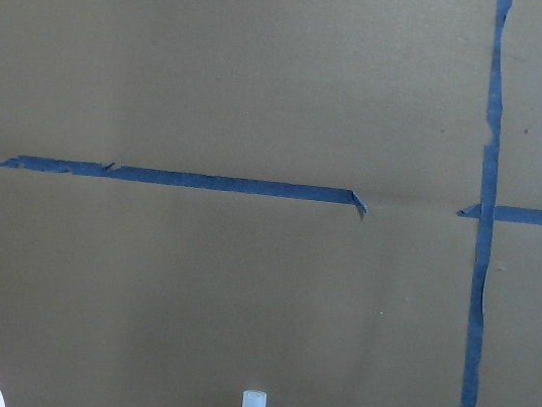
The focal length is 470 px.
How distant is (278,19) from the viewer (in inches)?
13.32

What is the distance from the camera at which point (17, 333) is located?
337 mm

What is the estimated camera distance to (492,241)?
0.32 metres

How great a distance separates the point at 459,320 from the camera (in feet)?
1.03

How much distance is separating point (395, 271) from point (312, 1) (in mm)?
201

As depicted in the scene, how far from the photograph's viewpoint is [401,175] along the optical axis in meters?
0.32

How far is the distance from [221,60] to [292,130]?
0.07m

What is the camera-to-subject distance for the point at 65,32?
35.0 cm

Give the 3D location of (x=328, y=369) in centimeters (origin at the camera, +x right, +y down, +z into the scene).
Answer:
(3.9, 11.3, 31.9)

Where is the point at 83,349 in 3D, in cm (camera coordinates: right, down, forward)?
(-13.4, 10.4, 33.2)

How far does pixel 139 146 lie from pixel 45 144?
0.07m

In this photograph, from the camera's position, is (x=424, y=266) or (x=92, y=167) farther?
(x=92, y=167)

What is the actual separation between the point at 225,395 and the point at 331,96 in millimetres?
221

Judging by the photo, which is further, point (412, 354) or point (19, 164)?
point (19, 164)

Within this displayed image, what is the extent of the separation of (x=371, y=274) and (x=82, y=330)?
209 mm

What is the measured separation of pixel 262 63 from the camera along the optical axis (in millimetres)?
337

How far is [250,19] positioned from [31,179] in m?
0.20

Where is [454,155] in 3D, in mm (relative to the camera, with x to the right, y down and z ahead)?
(126, -33, 322)

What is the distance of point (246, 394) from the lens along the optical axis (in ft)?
1.03

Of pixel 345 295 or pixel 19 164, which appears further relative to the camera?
pixel 19 164

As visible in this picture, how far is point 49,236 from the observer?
1.115 feet
